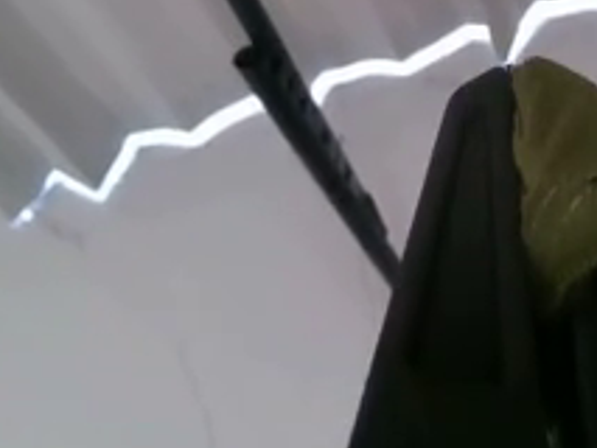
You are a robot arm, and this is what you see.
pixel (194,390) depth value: 144.9cm
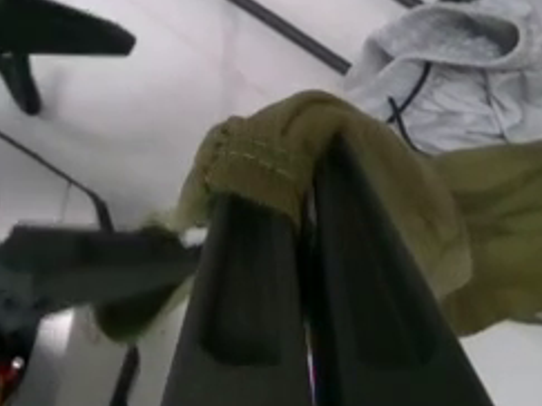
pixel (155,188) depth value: 95.3cm
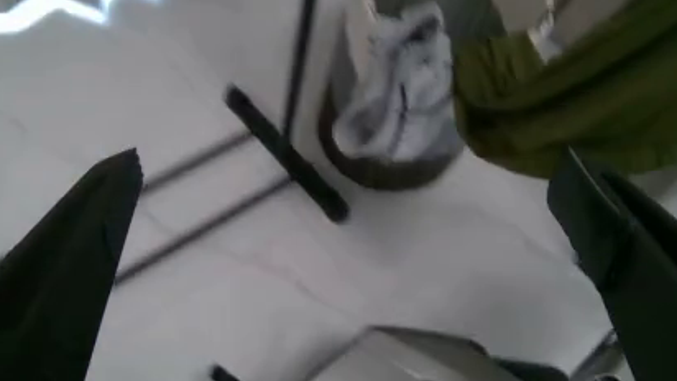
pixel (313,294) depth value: 99.1cm
